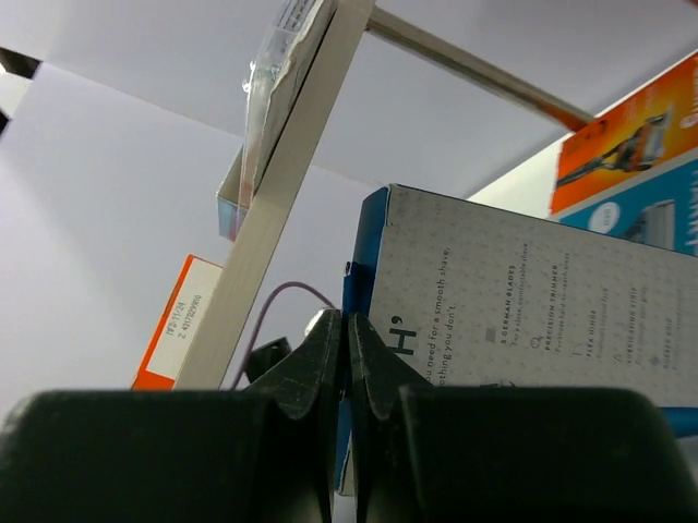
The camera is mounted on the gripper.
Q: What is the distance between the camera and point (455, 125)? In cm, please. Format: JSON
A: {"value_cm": 72.2}
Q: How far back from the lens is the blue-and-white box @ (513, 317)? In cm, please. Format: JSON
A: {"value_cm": 16.5}
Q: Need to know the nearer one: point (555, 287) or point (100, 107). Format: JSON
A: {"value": "point (555, 287)"}
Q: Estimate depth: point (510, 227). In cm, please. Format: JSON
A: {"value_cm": 17.1}
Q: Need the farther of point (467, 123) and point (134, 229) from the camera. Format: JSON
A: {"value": "point (134, 229)"}
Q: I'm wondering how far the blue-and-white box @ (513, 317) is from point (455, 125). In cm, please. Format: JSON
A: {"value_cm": 62.1}
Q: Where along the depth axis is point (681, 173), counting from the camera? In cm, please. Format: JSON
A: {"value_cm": 28.6}
